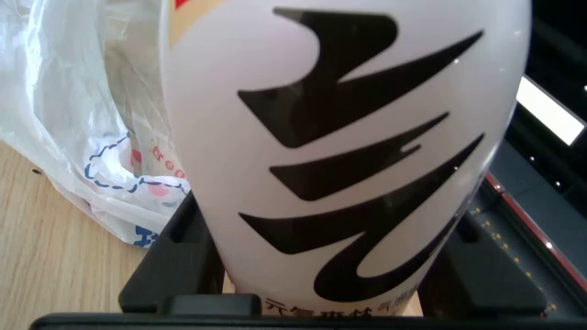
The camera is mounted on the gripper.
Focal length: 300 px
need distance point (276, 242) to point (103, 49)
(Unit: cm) 24.5 cm
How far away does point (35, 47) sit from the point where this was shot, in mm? 189 mm
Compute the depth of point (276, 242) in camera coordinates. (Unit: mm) 66 mm
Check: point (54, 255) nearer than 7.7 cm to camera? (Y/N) N
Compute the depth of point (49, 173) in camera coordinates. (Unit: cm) 17.3 cm
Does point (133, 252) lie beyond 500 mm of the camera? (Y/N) N
